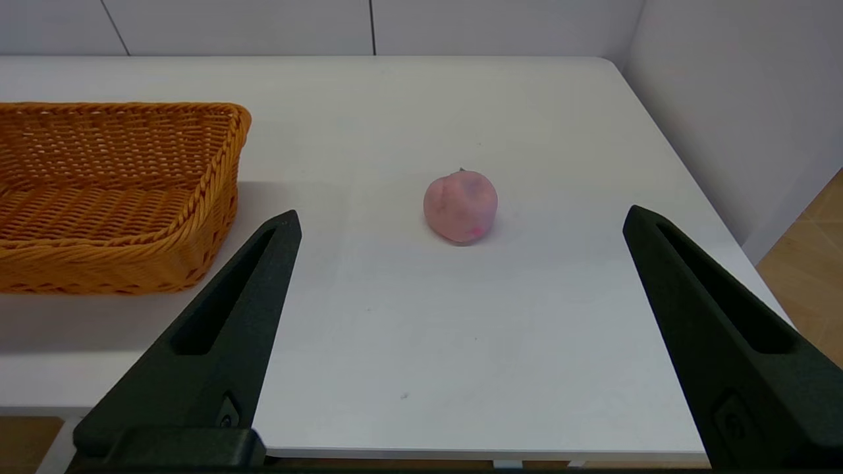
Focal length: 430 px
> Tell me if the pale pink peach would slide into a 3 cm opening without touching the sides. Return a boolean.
False
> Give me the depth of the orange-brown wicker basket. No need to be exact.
44 cm
